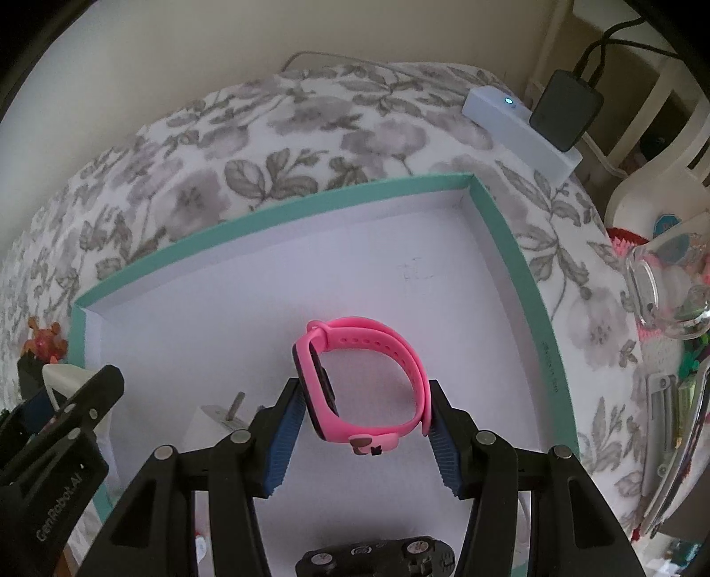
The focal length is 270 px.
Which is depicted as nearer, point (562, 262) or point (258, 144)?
point (562, 262)

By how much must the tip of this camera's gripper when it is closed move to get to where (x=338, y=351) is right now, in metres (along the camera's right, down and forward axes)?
(-0.011, -0.017, 0.004)

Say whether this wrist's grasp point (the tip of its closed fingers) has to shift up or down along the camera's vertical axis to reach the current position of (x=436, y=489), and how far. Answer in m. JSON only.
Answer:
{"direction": "down", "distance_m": 0.053}

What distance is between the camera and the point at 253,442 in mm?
72

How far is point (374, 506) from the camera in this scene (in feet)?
0.365

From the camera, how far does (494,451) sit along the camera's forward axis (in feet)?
0.217

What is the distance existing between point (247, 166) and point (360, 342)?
0.158m

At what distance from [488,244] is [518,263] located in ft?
0.082

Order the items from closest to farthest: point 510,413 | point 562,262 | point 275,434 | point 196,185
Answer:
point 275,434 → point 510,413 → point 562,262 → point 196,185

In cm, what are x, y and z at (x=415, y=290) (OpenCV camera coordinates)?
(2.9, -1.1, 14.2)

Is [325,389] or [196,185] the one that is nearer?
[325,389]

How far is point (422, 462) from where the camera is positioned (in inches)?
4.62

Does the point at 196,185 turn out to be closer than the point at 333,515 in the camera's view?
No

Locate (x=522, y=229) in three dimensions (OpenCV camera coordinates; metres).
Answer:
(0.111, -0.057, 0.156)

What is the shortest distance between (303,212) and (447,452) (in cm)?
12.7

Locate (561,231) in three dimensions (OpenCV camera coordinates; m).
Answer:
(0.150, -0.060, 0.156)

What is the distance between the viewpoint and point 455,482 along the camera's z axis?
6.6cm

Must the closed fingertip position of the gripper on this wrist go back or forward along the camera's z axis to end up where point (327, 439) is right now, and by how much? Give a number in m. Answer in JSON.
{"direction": "back", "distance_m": 0.037}

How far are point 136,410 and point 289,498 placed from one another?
0.371ft

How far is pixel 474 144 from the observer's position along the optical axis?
179 mm

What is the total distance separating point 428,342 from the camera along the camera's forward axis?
13.4 cm

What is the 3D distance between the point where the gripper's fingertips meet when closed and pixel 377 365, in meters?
0.013

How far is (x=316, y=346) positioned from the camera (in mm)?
118

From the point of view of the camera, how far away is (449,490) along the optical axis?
0.369 feet

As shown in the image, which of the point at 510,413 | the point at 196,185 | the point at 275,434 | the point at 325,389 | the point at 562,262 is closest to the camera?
the point at 275,434

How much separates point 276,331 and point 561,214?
0.720ft

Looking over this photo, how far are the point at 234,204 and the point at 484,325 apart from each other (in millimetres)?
175
